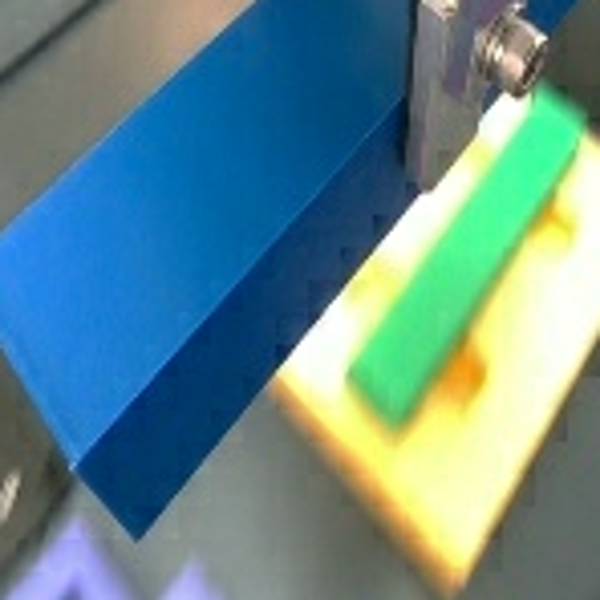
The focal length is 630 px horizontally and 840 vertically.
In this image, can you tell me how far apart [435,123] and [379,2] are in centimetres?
2.7

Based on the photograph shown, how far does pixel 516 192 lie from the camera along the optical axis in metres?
0.379

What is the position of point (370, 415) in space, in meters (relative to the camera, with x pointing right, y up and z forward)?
(0.040, -0.048, 0.358)

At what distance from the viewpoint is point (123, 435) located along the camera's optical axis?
10.1cm

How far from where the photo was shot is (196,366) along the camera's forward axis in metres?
0.108

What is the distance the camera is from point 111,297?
105 mm

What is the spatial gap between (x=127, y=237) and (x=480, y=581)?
1.092 ft

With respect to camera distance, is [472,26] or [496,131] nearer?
[472,26]

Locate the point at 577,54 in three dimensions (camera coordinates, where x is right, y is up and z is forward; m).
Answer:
(0.213, 0.140, 0.462)

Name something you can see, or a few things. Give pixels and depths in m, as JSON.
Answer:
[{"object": "green bar", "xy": [480, 261], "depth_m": 0.364}, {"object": "large yellow grooved board", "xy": [520, 366], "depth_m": 0.369}]

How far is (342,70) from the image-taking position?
0.122 metres

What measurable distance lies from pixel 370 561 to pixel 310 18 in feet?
1.015

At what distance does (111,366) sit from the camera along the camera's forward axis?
101mm

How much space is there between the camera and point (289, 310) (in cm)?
12.2

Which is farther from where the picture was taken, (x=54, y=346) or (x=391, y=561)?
(x=391, y=561)

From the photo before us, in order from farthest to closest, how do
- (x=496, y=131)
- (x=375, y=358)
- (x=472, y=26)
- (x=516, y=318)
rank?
(x=496, y=131) > (x=516, y=318) > (x=375, y=358) > (x=472, y=26)

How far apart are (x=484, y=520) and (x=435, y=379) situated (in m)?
0.062

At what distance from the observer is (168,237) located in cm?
10.9
